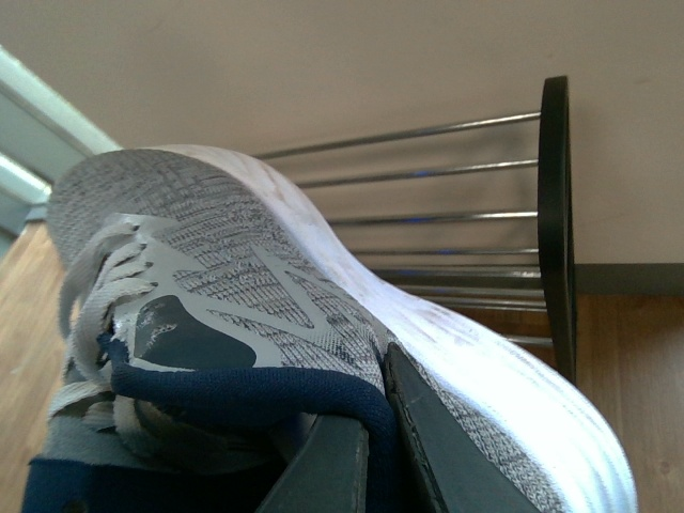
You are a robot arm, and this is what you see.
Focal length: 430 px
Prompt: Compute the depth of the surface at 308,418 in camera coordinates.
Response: 7.8 cm.

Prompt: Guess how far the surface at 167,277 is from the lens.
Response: 11.4 cm.

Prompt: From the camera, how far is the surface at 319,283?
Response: 11.3 cm.

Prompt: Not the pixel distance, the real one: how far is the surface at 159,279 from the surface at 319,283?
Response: 4.2 cm.

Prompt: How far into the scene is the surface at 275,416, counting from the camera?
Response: 7.7 cm.

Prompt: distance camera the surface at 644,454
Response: 61.0 cm.

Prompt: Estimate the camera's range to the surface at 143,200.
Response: 15.4 cm.

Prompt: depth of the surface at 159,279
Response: 11.3 cm.

